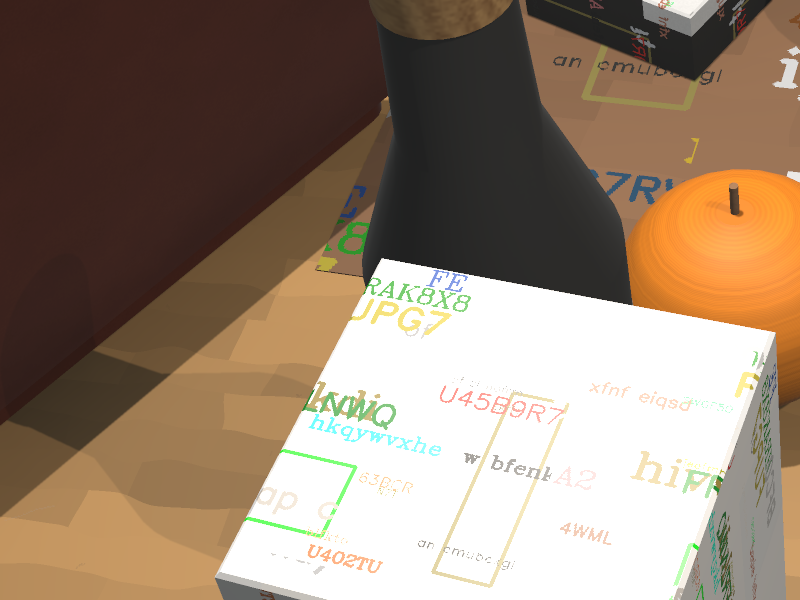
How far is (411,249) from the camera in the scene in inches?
17.24

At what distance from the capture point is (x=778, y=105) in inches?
26.54

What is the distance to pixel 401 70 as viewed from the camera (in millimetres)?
408

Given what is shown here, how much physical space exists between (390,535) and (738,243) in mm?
252

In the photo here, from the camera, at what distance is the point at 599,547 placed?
315 millimetres

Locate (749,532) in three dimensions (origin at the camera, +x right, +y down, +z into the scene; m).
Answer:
(0.060, 0.040, 0.349)

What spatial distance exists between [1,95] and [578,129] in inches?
8.93

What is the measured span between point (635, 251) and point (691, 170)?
3.94 inches

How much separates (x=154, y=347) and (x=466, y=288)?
1.006 feet

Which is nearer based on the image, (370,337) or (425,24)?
(370,337)

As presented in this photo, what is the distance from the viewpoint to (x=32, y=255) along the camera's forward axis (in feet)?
1.920

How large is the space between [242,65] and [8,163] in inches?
3.59

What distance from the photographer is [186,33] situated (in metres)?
0.573

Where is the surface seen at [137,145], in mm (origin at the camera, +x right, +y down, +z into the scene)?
(-76, -45, 591)

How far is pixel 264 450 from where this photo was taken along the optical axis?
0.612 meters

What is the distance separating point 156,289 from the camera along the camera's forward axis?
657 mm

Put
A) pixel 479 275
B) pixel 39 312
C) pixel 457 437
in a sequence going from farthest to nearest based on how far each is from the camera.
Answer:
1. pixel 39 312
2. pixel 479 275
3. pixel 457 437

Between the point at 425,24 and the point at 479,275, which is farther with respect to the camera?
the point at 479,275

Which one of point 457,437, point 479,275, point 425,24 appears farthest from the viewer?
point 479,275

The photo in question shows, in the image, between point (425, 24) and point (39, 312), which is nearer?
point (425, 24)

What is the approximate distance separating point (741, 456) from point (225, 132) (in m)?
0.324

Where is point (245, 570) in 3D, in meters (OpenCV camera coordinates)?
(-0.024, 0.043, 0.322)

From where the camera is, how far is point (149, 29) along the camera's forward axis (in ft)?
1.827
